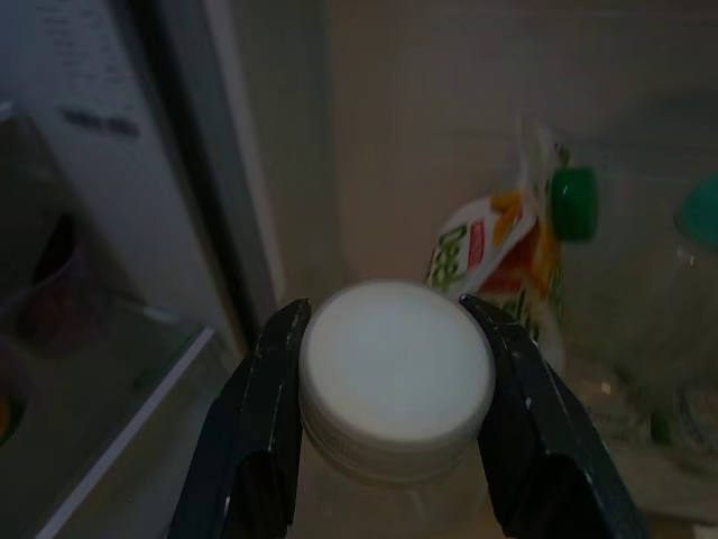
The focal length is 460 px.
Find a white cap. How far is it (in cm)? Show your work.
Pixel: (396, 370)
Endpoints: (397, 281), (397, 484)
Apparent size = 484 - 281 = 203 px
Actual size ≈ 3.8 cm
Depth = focal length · actual size / apparent size = 460 · 3.8 / 203 = 8.6 cm
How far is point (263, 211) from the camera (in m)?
0.278
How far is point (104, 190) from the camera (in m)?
0.354
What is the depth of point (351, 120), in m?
0.245
